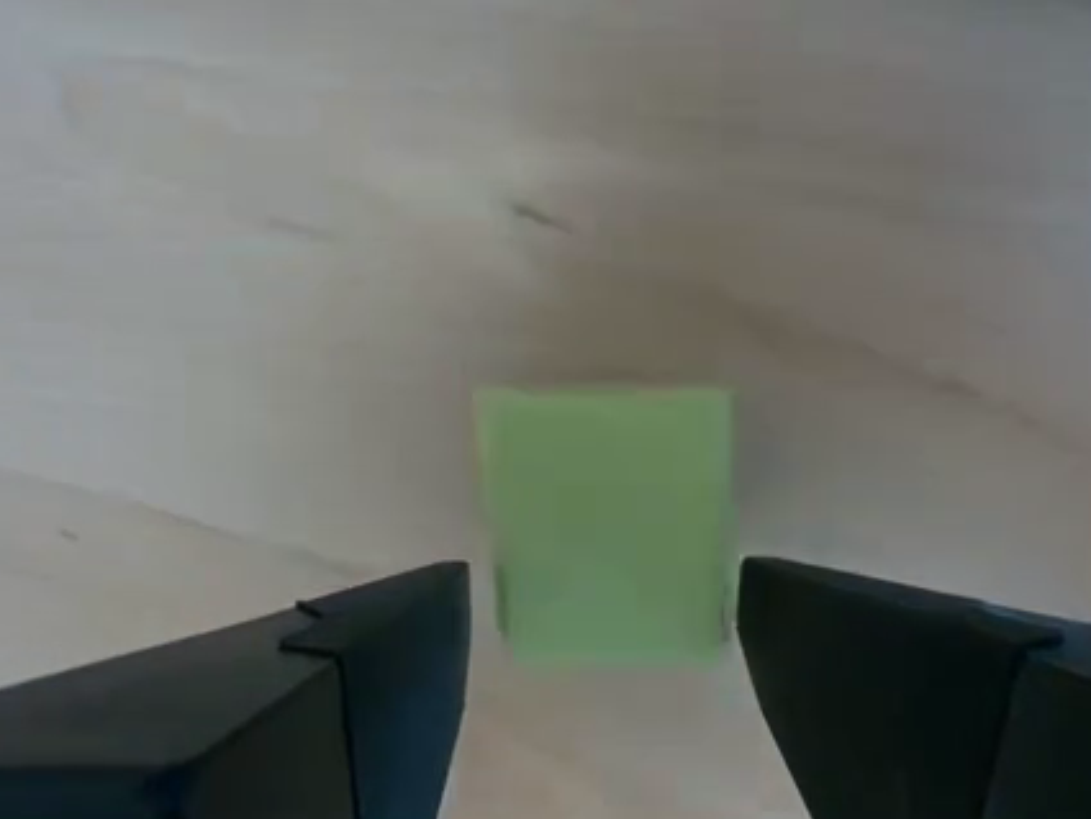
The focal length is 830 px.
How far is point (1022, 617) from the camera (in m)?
0.07
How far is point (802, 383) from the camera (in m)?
0.12
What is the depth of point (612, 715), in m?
0.15
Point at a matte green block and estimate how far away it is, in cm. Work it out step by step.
Location: (601, 460)
Edges: (607, 391), (607, 661)
Apparent size = 661 − 391 = 270 px
Real size ≈ 3.6 cm
Depth = focal length × real size / apparent size = 830 × 3.6 / 270 = 11.1 cm
